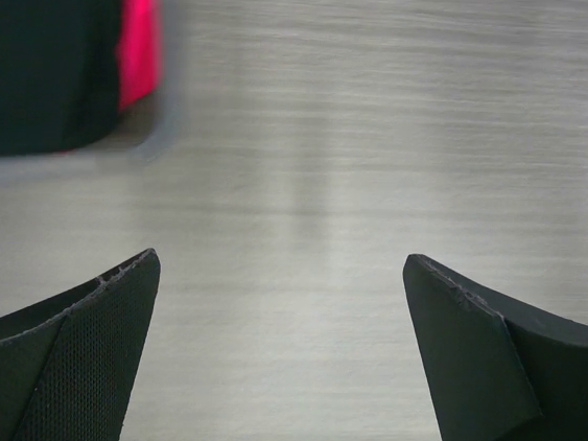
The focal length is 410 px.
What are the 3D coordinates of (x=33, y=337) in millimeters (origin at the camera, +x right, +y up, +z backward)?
(-48, -22, -76)

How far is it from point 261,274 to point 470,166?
202mm

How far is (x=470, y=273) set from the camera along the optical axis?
35.7 centimetres

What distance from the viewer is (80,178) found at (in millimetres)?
329

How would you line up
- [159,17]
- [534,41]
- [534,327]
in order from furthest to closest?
[534,41] → [159,17] → [534,327]

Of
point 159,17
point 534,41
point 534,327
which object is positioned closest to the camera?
point 534,327

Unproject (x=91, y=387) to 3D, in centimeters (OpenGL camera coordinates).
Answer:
(-4.8, -4.0, -9.8)

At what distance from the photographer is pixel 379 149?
347 mm

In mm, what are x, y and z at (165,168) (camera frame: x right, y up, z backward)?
(-105, 42, -334)

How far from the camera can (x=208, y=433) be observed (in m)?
0.346

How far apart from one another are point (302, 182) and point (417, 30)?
16.3cm

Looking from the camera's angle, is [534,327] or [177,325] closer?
[534,327]

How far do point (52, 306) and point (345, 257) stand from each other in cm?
27.3

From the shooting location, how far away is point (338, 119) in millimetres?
343

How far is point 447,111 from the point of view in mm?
350

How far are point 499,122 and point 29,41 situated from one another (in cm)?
36.7

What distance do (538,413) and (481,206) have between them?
1.020ft

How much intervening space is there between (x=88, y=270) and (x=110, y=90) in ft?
0.472

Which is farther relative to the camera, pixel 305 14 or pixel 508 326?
pixel 305 14

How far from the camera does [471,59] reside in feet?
1.148

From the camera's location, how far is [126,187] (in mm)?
333

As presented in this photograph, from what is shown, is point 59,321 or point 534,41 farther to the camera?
point 534,41

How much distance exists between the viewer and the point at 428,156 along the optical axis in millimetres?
350
